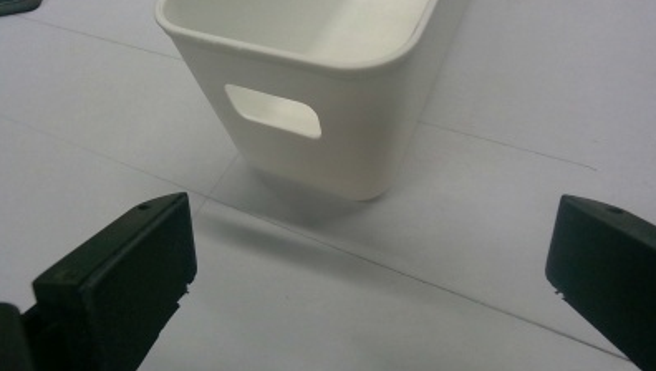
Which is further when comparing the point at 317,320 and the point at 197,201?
the point at 197,201

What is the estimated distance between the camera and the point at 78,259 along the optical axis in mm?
62

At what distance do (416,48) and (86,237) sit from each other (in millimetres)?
193

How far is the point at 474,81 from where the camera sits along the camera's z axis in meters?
0.232

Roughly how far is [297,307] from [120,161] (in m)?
0.145

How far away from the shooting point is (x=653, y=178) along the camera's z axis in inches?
7.31

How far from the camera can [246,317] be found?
167mm

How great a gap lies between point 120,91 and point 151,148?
65 mm

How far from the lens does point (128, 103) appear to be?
24.9cm

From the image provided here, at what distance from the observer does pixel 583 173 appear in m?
0.191

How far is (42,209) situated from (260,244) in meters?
0.133

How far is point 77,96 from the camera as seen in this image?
257 mm

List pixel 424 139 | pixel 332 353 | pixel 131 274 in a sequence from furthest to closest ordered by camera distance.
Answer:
pixel 424 139
pixel 332 353
pixel 131 274

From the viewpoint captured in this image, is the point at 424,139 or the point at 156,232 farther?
the point at 424,139

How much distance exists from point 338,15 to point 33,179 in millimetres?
229

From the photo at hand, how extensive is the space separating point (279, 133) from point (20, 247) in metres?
0.161

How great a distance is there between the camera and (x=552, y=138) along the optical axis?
0.204 m

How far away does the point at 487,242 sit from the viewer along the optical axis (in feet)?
0.574

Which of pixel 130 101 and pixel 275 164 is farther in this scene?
pixel 130 101

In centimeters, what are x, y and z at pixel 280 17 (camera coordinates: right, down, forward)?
(-2.7, -9.8, 21.1)

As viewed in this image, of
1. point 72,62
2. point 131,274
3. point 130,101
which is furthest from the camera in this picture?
point 72,62

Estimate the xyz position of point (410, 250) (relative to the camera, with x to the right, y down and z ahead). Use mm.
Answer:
(40, 32, 176)

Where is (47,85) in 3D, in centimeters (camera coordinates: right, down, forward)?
(-20.6, -7.4, 26.8)
